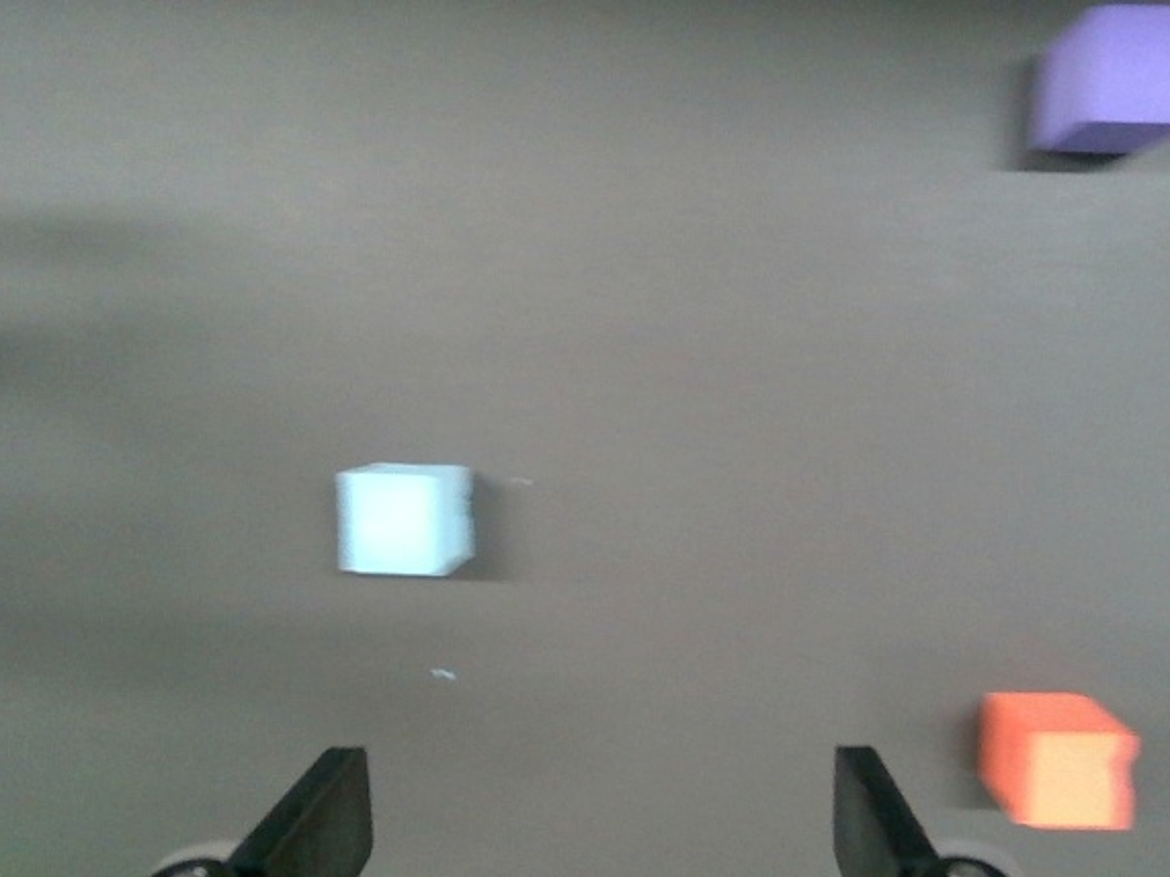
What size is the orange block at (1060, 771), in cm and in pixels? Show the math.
Real size: about 8.7 cm
Edges: (1060, 693), (1060, 828)
Size in the image = 828 - 693 = 135 px
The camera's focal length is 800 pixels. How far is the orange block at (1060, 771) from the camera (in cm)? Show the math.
Distance = focal length * real size / size in the image = 800 * 8.7 / 135 = 51.6 cm
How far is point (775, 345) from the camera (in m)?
0.518
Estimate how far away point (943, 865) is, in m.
0.107
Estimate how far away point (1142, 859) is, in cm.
55.4
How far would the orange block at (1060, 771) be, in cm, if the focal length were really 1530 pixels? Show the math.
Distance = focal length * real size / size in the image = 1530 * 8.7 / 135 = 98.6 cm
